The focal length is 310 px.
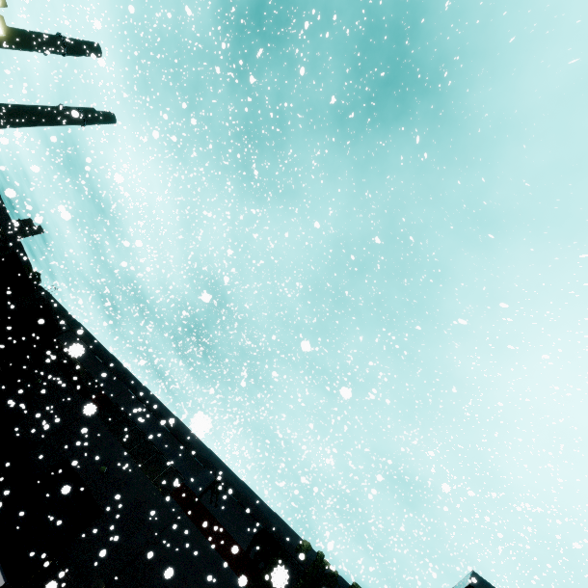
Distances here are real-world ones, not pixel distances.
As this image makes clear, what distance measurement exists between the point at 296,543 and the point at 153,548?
7.91m

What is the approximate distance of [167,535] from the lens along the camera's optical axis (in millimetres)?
17492

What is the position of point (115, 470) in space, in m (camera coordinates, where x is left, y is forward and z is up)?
(11.73, 20.24, -11.69)

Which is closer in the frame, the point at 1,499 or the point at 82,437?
the point at 1,499

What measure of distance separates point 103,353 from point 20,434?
8.21 m

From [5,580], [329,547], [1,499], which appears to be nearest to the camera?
[329,547]

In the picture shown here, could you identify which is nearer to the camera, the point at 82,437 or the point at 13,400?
the point at 82,437

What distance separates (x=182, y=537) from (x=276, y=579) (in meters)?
19.8

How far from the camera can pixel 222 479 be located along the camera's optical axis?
20.0m

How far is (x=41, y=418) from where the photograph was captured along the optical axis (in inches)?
904

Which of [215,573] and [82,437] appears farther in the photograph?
[82,437]

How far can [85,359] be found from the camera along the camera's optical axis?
28.1 meters

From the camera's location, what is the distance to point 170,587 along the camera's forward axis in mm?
15671

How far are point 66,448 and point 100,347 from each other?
32.8ft

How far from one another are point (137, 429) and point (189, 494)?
6.76 metres

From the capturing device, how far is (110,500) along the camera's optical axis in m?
18.8

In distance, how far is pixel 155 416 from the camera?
2364cm

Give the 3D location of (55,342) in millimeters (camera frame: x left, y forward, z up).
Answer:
(22793, 29734, -4751)

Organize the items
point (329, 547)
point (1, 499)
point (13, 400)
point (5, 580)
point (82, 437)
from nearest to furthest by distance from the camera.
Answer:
point (329, 547) < point (5, 580) < point (1, 499) < point (82, 437) < point (13, 400)

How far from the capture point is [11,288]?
2191 cm

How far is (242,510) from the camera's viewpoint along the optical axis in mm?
18790

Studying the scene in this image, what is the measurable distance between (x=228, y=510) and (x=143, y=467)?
6640 millimetres

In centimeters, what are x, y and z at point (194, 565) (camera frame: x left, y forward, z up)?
(536, 1645, -1466)
